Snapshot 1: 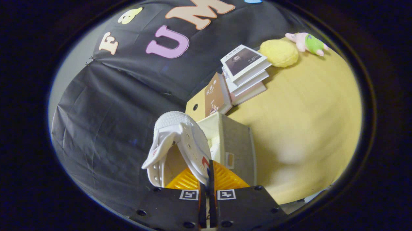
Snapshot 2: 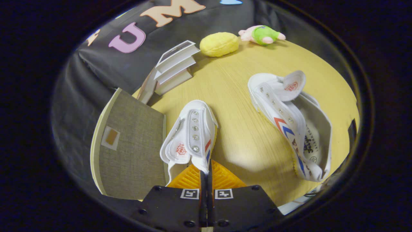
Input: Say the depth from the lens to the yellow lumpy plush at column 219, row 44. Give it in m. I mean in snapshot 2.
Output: 0.280m
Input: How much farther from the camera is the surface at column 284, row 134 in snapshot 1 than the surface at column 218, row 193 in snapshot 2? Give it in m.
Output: 0.188m
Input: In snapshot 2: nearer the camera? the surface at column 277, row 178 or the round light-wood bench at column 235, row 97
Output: The surface at column 277, row 178
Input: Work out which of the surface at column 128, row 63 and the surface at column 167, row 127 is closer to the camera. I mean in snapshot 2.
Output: The surface at column 167, row 127
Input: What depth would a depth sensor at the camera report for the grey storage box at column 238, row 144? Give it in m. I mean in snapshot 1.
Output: 0.247m
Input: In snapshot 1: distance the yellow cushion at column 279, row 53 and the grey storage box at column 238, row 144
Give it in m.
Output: 0.401m
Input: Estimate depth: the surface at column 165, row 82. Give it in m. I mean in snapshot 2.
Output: 0.348m
